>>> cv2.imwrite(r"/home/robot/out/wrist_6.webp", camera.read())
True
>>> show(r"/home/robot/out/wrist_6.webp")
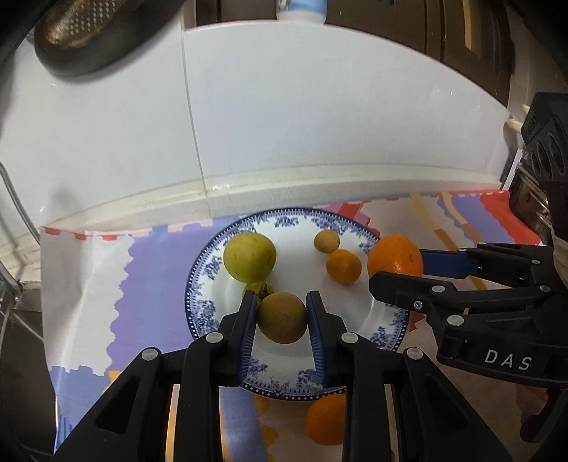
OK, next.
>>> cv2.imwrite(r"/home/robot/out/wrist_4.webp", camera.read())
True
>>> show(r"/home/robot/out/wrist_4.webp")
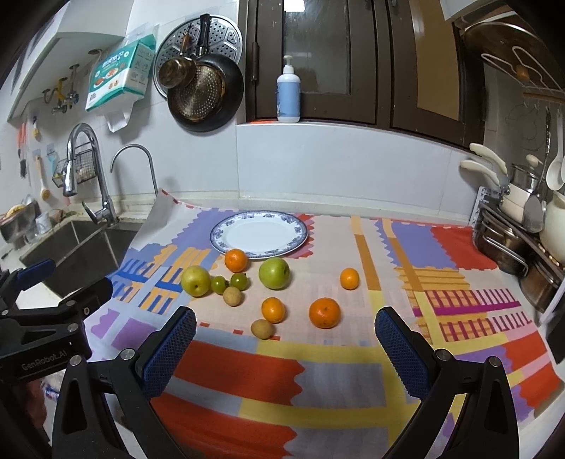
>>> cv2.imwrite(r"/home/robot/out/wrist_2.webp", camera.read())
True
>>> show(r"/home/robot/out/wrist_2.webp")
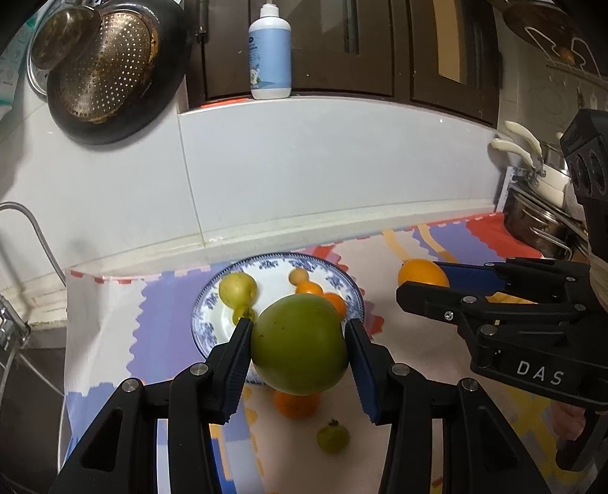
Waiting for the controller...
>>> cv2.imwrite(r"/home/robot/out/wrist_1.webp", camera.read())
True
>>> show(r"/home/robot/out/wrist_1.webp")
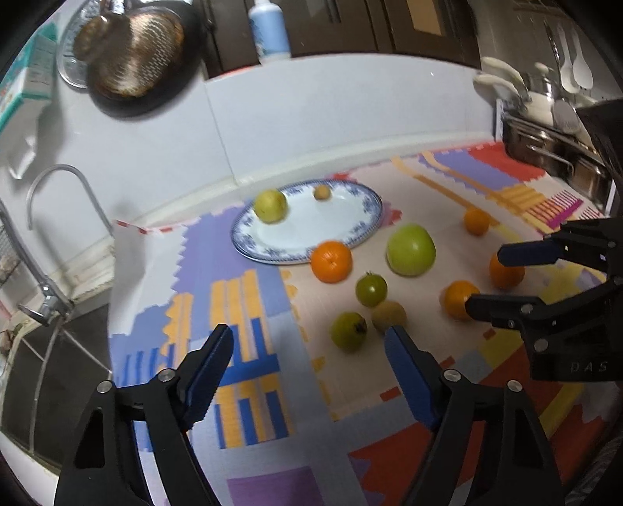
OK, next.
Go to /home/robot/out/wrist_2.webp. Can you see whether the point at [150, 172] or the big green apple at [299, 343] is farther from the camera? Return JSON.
{"result": "point at [150, 172]"}
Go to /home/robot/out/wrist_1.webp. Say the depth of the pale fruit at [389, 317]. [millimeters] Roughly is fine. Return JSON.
{"result_mm": 172}
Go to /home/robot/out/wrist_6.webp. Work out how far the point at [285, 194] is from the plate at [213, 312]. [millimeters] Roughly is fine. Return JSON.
{"result_mm": 168}
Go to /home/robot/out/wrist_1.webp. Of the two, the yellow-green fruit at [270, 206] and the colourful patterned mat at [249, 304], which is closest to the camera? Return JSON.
{"result": "colourful patterned mat"}
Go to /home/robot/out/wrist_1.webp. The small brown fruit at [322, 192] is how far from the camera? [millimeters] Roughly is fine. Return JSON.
{"result_mm": 362}
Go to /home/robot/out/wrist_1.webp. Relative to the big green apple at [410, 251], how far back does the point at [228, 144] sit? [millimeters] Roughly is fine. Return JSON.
{"result_mm": 164}
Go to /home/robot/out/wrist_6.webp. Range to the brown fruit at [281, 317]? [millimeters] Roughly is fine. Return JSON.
{"result_mm": 99}
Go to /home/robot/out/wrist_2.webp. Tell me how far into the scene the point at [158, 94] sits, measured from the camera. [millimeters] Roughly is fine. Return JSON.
{"result_mm": 211}
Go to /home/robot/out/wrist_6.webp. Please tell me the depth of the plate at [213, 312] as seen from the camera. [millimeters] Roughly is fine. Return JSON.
{"result_mm": 180}
